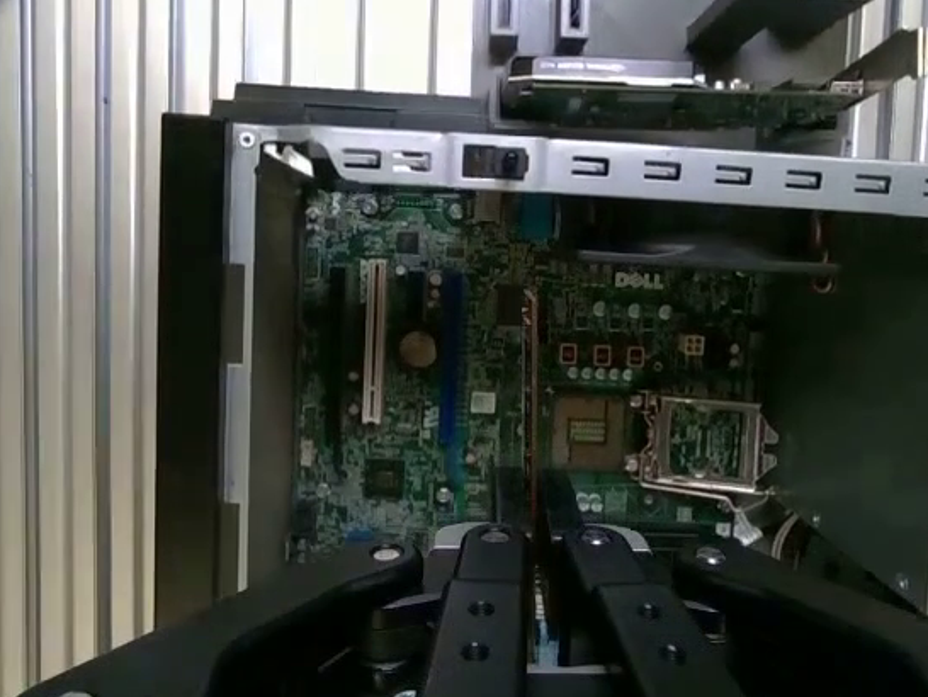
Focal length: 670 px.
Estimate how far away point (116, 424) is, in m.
0.375
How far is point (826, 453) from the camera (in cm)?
30.2
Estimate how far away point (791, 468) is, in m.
0.332
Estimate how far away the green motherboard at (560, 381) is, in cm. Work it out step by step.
Actual span ~ 25.1 cm
Edge pixels: (298, 373), (755, 388)
Span in pixels = sqrt((755 - 298)**2 + (388 - 373)**2) = 457 px
Distance from the camera = focal length * actual span / span in pixels = 670 * 25.1 / 457 = 36.8 cm
